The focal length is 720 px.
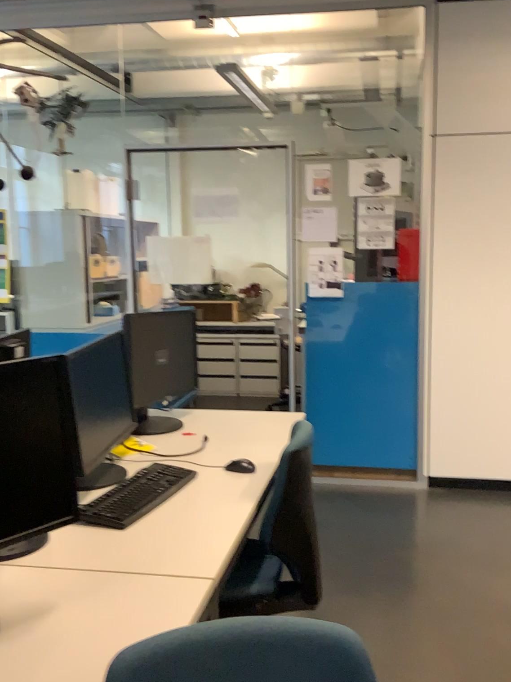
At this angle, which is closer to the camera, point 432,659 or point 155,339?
point 432,659

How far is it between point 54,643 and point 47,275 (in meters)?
3.59

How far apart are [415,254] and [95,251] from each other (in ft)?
6.85

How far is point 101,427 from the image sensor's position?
2.32m

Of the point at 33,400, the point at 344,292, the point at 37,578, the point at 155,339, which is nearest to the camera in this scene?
the point at 33,400

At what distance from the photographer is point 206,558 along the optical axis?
5.72 ft

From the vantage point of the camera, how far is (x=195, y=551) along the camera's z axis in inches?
70.4

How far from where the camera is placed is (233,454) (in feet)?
8.41

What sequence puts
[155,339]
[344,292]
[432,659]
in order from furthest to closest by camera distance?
[344,292]
[155,339]
[432,659]

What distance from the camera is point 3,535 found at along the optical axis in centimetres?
144

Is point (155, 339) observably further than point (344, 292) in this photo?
No

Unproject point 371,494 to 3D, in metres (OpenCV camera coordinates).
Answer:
(0.69, 0.91, 4.25)

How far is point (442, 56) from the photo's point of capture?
401cm

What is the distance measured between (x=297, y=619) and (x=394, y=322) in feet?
11.1

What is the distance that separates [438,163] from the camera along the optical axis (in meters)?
4.10

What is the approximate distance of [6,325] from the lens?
4796 mm

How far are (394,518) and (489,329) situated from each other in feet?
4.06

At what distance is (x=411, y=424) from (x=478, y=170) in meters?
1.54

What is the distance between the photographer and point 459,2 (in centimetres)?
394

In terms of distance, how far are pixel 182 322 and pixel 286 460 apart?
3.83 ft

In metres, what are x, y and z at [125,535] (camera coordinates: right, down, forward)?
(-0.34, 0.51, 1.89)

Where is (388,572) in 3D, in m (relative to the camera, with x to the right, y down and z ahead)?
(0.60, 1.04, 3.21)

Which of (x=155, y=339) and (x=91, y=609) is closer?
(x=91, y=609)
